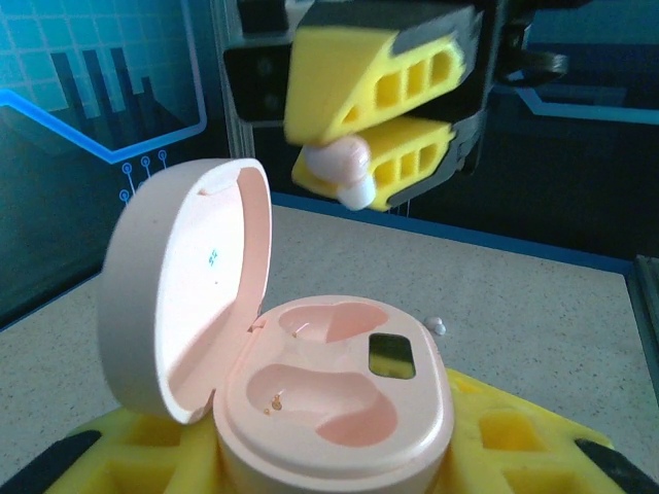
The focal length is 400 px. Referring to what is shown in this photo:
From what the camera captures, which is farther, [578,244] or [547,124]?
[578,244]

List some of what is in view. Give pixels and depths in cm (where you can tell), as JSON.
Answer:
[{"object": "lid", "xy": [185, 288]}, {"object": "small glossy pinkish-white earbud", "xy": [346, 173], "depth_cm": 12.0}]

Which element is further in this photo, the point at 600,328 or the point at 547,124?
the point at 547,124

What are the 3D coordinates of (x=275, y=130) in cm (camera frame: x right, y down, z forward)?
(-10.9, -23.5, 80.8)

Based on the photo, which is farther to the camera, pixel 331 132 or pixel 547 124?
pixel 547 124

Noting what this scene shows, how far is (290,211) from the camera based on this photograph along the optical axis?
0.775 m

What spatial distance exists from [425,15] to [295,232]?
1.938 feet

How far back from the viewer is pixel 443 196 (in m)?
0.712

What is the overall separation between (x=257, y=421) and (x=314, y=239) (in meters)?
0.614

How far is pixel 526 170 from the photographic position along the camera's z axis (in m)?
0.629

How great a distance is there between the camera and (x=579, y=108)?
56.2 centimetres

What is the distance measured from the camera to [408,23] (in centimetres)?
11.8

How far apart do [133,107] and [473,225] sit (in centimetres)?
59.7

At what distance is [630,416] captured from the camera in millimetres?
373

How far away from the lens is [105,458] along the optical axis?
59mm

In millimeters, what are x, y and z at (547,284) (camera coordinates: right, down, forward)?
(304, 53, 555)

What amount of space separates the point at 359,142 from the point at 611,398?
42.2cm

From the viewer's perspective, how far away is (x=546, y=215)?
0.647 metres
